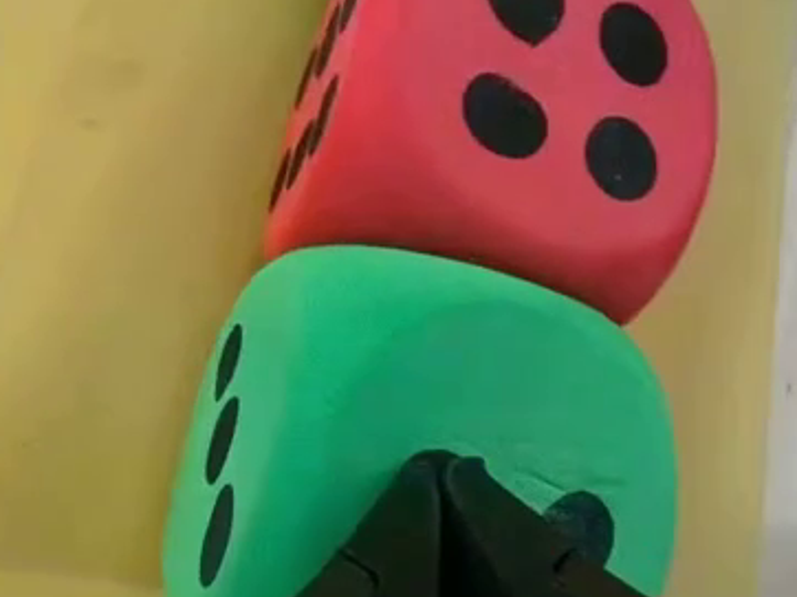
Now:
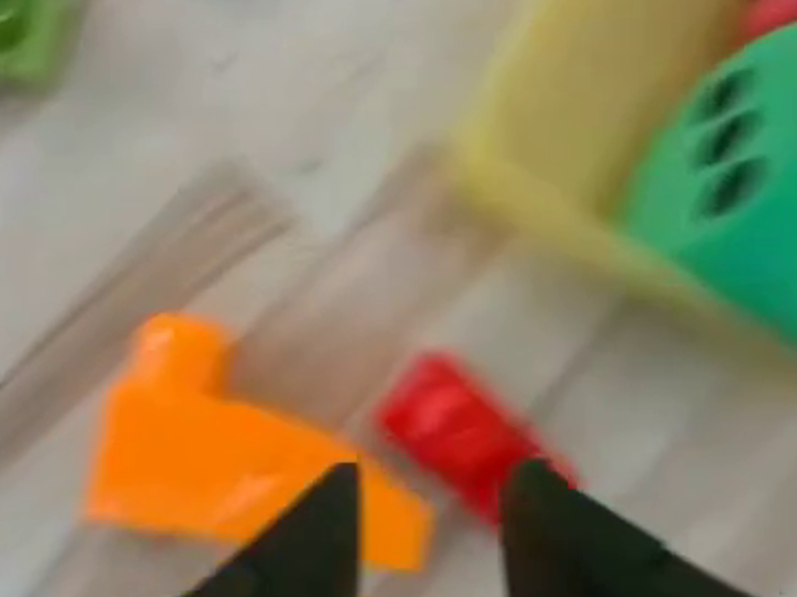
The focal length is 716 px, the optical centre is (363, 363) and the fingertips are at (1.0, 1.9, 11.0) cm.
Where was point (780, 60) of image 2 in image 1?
[253, 315]
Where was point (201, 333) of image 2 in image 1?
out of view
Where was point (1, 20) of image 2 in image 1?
out of view
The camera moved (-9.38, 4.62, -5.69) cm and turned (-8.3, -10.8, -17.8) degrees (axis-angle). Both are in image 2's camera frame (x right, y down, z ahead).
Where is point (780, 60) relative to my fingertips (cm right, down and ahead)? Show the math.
Same point in image 1: (253, 315)
Lens distortion: small
Without the rotation = (253, 315) rotated by (8.3, 10.8, 17.8) degrees = (422, 200)
Disparity in x = 422 − 780 = -358 px
Pixels from centre = 422 − 363 = 59 px
Depth = (focal length × move right − pixels from centre × move ahead) / disparity = (716 × (-9.38) − 59 × (-5.69)) / (-358) = (-6716.08 − (-335.71)) / (-358) = -6380.37 / (-358) = 17.8 cm
Right of the camera = (x − centre x) × depth / focal length = (780 − 363) × 17.8 / 716 = 10.4 cm
Down from the camera = (y − centre y) × depth / focal length = (60 − 363) × 17.8 / 716 = -7.5 cm
From the fingertips = (right, down, depth) − fingertips = (10.4, -7.5, 17.8) − (1.0, 1.9, 11.0) = (9.4, -9.4, 6.8) cm
Is that point where the fingertips would close? no
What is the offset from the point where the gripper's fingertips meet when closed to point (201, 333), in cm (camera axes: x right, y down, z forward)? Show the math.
Same point in image 1: out of view, so can't triangulate
Estimated depth ≈ 20.5 cm
Right of the camera = (x − centre x) × depth / focal length = (201 − 363) × 20.5 / 716 = -4.6 cm
Down from the camera = (y − centre y) × depth / focal length = (333 − 363) × 20.5 / 716 = -0.9 cm
From the fingertips = (right, down, depth) − fingertips = (-4.6, -0.9, 20.5) − (1.0, 1.9, 11.0) = (-5.6, -2.8, 9.5) cm
Is that point where the fingertips would close? no
